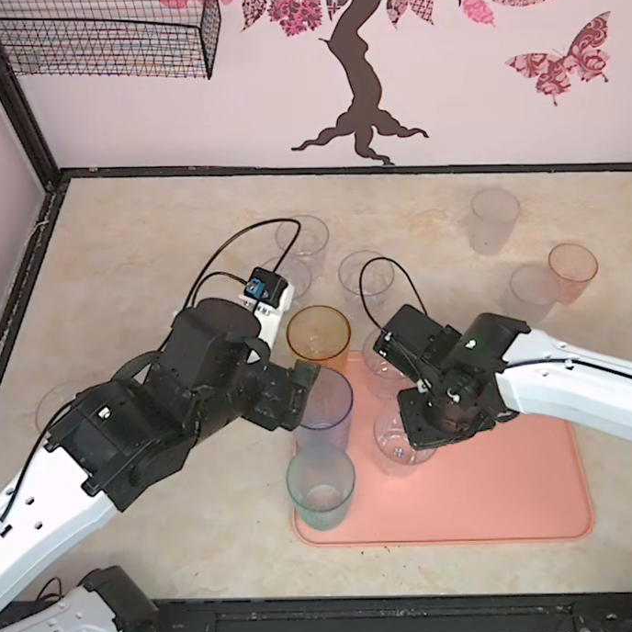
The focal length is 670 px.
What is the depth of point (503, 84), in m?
1.15
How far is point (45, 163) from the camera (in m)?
1.21
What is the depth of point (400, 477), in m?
0.87
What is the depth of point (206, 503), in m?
0.87
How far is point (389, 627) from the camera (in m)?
0.78
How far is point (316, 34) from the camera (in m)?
1.07
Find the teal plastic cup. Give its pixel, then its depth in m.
(320, 482), 0.857 m
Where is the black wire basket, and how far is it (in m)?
(10, 5), 0.962 m
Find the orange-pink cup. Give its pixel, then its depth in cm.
(567, 261), 101.5 cm
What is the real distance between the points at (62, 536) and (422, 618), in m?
0.50
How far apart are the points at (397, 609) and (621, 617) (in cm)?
25.9
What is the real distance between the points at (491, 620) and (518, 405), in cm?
36.3
